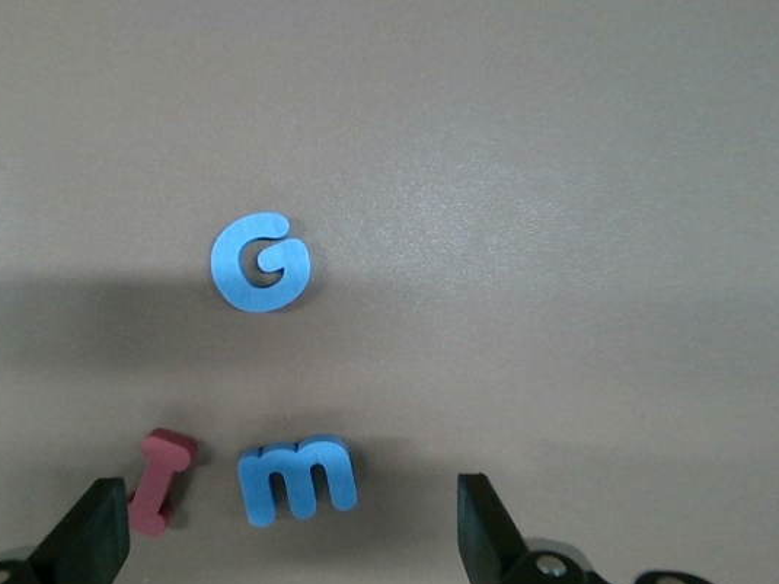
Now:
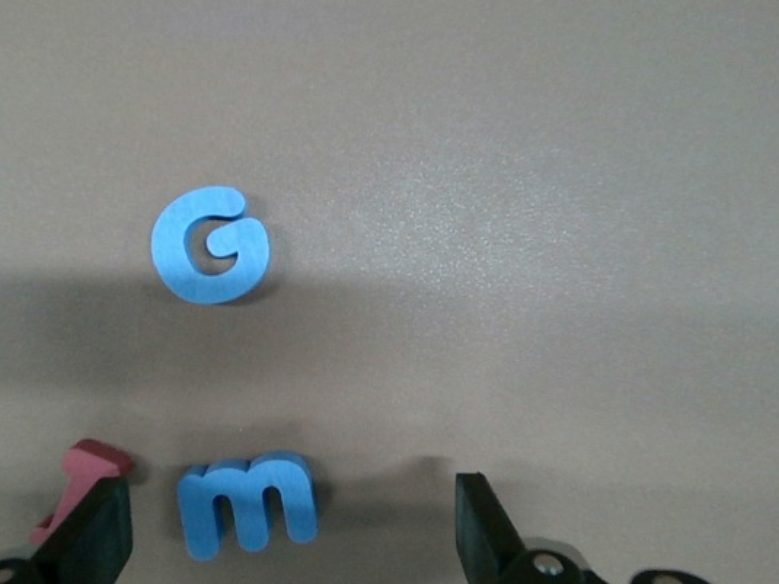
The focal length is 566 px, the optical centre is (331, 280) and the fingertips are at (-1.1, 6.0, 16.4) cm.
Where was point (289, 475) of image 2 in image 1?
[332, 454]
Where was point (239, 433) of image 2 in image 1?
[288, 419]
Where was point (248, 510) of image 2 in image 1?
[298, 484]
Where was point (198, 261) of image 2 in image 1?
[250, 276]
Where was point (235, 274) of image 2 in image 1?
[282, 286]
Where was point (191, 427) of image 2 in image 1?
[245, 414]
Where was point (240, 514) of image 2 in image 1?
[292, 488]
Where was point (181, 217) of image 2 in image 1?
[235, 240]
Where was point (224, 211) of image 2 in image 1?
[272, 234]
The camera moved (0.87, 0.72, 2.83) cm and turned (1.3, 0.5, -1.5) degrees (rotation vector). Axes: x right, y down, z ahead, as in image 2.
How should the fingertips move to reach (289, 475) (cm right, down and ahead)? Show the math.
Match in image 1: (332, 454)
Lens distortion: small
Corrected for the turn = (332, 454) rotated by (-1.3, -0.5, 1.5) degrees = (322, 468)
Parallax in x = 322 - 289 = 33 px
Pixels from centre = 322 - 331 = -9 px
Depth = (focal length * move right - pixels from centre * move ahead) / parallax = (566 * 0.87 - (-9) * 2.83) / 33 = (492.42 - (-25.47)) / 33 = 517.89 / 33 = 15.7 cm
Right of the camera = (x - centre x) * depth / focal length = (289 - 331) * 15.7 / 566 = -1.2 cm
Down from the camera = (y - centre y) * depth / focal length = (475 - 280) * 15.7 / 566 = 5.4 cm
From the fingertips = (right, down, depth) - fingertips = (-1.2, 5.4, 15.7) - (-1.1, 6.0, 16.4) = (-0.1, -0.6, -0.7) cm
Is that point where the fingertips would close? yes
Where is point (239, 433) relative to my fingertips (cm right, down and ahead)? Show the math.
Match in image 1: (288, 419)
Lens distortion: small
Corrected for the turn = (288, 419) rotated by (-1.3, -0.5, 1.5) degrees = (279, 432)
Parallax in x = 279 - 239 = 40 px
Pixels from centre = 279 - 331 = -52 px
Depth = (focal length * move right - pixels from centre * move ahead) / parallax = (566 * 0.87 - (-52) * 2.83) / 40 = (492.42 - (-147.16)) / 40 = 639.58 / 40 = 16.0 cm
Right of the camera = (x - centre x) * depth / focal length = (239 - 331) * 16.0 / 566 = -2.6 cm
Down from the camera = (y - centre y) * depth / focal length = (433 - 280) * 16.0 / 566 = 4.3 cm
From the fingertips = (right, down, depth) - fingertips = (-2.6, 4.3, 16.0) - (-1.1, 6.0, 16.4) = (-1.5, -1.7, -0.4) cm
Is that point where the fingertips would close? maybe
